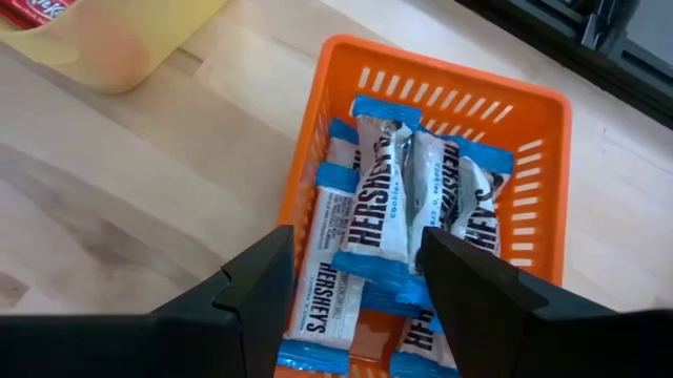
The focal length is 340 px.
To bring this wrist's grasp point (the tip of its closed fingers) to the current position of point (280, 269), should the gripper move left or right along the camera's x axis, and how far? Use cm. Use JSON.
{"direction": "left", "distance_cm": 2.4}

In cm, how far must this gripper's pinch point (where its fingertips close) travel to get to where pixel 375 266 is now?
4.1

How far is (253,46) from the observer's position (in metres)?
0.203

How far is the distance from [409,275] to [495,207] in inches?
2.43

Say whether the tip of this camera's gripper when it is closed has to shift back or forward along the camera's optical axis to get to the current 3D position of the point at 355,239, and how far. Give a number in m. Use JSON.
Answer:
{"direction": "forward", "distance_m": 0.037}

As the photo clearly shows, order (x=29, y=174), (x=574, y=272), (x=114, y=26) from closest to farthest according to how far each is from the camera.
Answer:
1. (x=114, y=26)
2. (x=29, y=174)
3. (x=574, y=272)

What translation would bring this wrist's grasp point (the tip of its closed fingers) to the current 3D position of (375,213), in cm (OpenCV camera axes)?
(0.7, -0.7, 3.9)

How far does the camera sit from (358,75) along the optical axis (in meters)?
0.160

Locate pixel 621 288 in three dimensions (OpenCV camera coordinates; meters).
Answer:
(0.167, 0.059, 0.196)

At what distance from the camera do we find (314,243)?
0.158 m

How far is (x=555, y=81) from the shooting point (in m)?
0.220

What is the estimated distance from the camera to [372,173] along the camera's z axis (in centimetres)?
15.7

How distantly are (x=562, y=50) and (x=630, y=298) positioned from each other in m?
0.155

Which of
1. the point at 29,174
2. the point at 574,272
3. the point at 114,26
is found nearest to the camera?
the point at 114,26

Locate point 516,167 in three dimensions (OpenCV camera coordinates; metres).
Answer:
(0.090, -0.010, 0.168)

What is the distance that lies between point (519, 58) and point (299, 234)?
18.5 cm

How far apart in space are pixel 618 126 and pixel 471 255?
20.9cm

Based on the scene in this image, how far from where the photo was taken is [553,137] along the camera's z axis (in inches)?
6.02

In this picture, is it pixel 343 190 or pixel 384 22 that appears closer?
pixel 343 190

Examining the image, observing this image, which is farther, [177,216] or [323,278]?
[177,216]

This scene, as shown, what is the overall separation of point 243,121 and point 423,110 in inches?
3.86

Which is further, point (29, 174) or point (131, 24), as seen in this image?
point (29, 174)

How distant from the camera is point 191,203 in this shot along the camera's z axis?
0.181m

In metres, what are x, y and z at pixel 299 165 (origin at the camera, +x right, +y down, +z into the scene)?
(-0.014, -0.008, 0.133)

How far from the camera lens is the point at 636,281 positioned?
0.198 meters

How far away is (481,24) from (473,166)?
122mm

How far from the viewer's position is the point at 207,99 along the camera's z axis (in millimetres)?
193
